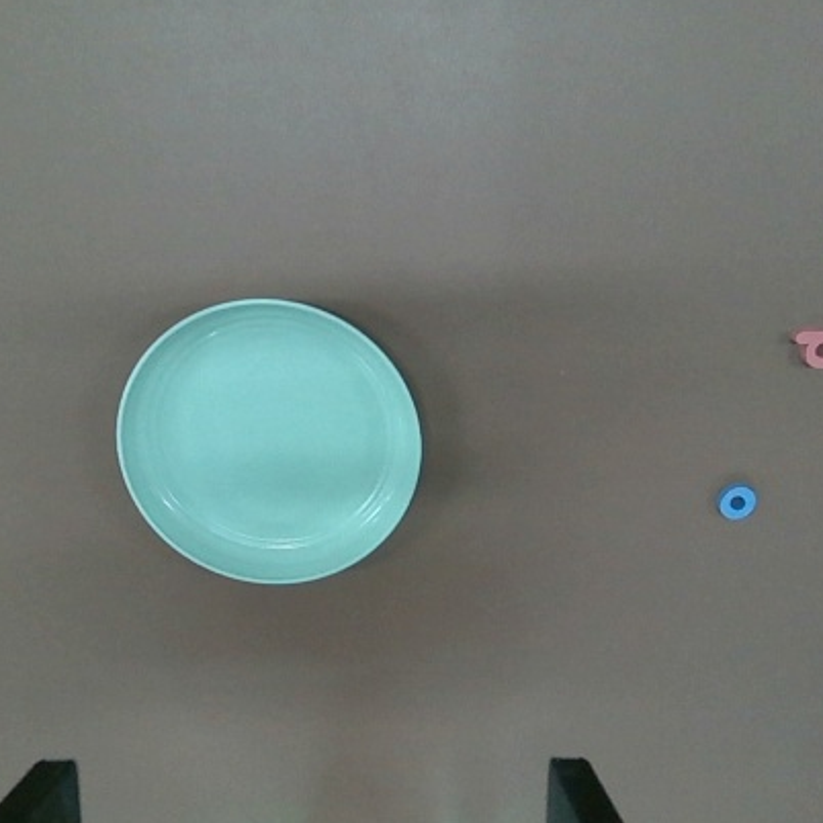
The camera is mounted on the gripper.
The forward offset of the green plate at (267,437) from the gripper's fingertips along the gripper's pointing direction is 38.0 cm.
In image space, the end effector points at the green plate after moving up.
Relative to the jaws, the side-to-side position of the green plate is 5.8 cm to the left.
